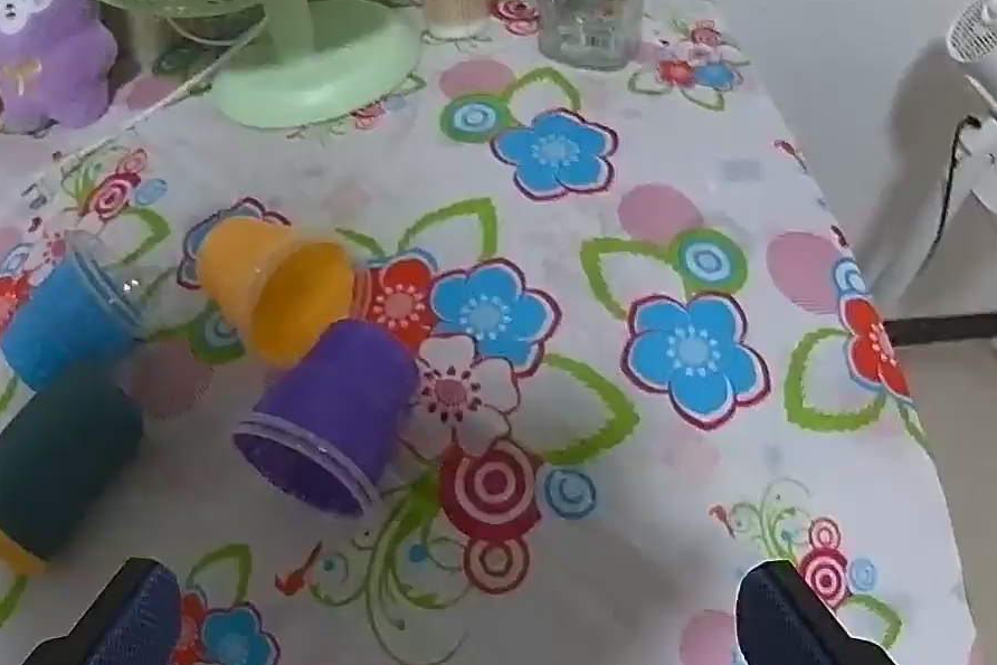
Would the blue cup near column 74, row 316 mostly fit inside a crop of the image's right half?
No
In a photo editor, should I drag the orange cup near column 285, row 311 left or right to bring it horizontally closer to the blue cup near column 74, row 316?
Left
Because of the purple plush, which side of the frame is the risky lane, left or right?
Left
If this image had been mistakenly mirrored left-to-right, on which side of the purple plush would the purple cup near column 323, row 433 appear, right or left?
Left
